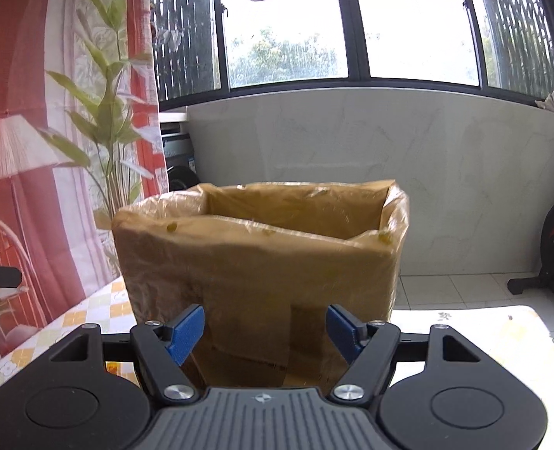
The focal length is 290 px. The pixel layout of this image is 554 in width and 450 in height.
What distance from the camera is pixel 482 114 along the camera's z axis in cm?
111.7

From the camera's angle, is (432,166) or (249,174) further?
(249,174)

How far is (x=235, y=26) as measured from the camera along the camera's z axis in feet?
4.463

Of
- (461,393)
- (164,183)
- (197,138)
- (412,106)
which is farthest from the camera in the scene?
(197,138)

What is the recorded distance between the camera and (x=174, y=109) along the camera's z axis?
139.4 cm

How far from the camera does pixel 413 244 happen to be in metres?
1.425

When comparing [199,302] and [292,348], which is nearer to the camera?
[292,348]

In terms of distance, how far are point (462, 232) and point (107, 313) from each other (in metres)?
1.597

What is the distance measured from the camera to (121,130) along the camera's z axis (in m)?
0.656

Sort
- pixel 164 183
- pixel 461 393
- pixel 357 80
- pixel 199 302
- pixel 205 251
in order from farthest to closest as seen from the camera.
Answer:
1. pixel 357 80
2. pixel 164 183
3. pixel 199 302
4. pixel 205 251
5. pixel 461 393

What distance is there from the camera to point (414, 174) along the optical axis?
1.310 m

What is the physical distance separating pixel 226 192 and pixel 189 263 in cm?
22.0

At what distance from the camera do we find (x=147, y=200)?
0.342 metres

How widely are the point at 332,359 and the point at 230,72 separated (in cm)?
162.2

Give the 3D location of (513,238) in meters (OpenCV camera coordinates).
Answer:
(1.368, 0.055, 1.256)

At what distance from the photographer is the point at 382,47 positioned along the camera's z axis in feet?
4.147

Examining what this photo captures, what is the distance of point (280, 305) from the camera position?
0.707ft

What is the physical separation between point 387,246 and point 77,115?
684 millimetres

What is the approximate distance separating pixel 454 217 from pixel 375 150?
0.552m

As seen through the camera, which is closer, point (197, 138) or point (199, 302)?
point (199, 302)

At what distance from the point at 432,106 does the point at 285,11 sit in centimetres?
93.1

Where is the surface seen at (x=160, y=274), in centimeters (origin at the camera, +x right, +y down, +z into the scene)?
(-11.2, 4.7, 26.2)

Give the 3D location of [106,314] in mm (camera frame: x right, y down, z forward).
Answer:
(-334, 173, 477)
